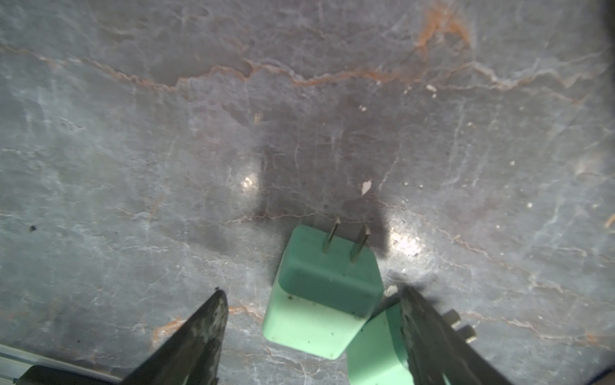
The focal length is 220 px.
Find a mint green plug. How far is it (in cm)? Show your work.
Location: (313, 320)
Endpoints: (275, 277), (375, 307)
Apparent size = √((375 - 275)² + (307 - 277)²) = 104 px
Actual size ≈ 4.1 cm
Distance = focal length · actual size / apparent size = 220 · 4.1 / 104 = 8.7 cm
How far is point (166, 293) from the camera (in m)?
0.125
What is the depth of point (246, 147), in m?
0.091
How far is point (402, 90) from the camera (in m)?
0.080
